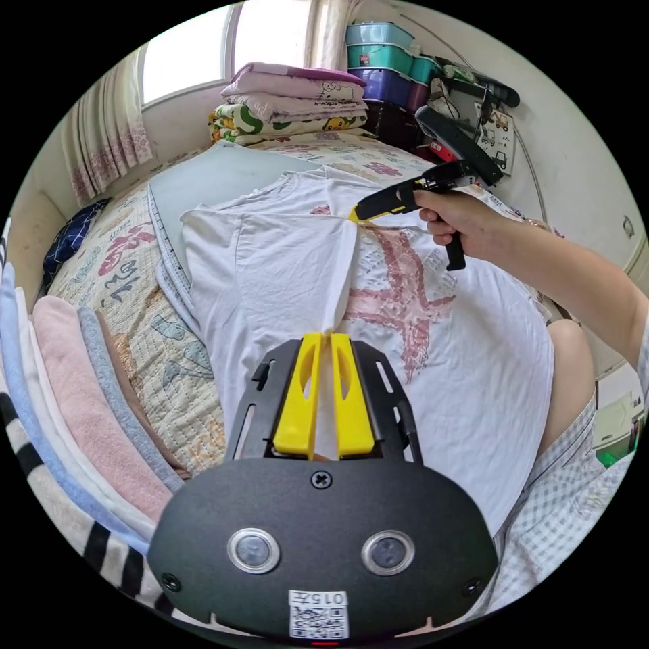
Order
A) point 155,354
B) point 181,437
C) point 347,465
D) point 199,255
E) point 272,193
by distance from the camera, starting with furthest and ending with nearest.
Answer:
1. point 272,193
2. point 199,255
3. point 155,354
4. point 181,437
5. point 347,465

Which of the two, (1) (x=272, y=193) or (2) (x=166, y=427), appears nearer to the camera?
(2) (x=166, y=427)

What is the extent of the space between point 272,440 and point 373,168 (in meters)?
0.924

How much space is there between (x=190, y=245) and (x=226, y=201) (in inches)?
7.66

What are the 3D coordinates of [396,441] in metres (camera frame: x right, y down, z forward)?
(0.026, 0.041, 0.061)

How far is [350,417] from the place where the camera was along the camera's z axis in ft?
0.236

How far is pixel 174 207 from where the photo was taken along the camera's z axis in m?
0.387

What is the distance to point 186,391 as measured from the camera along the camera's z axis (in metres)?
0.211

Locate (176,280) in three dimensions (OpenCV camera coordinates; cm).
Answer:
(-26.8, -9.0, 27.1)

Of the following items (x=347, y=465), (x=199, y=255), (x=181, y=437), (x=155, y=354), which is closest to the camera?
(x=347, y=465)

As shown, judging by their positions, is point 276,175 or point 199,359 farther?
point 276,175

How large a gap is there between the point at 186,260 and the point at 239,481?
0.376m

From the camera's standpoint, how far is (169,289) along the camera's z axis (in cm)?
27.6

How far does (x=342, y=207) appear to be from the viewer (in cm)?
37.4

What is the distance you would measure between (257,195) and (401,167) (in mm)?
762

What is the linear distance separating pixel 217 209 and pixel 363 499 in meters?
0.539

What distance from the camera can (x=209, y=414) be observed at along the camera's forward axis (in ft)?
0.663

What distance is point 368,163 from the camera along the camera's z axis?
63.5 cm

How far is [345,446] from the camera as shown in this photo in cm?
6.1

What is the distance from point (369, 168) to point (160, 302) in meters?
0.846

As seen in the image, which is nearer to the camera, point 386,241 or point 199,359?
point 199,359

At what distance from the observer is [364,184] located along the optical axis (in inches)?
18.16

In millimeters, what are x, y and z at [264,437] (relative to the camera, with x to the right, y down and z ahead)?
(-23, 40, 63)
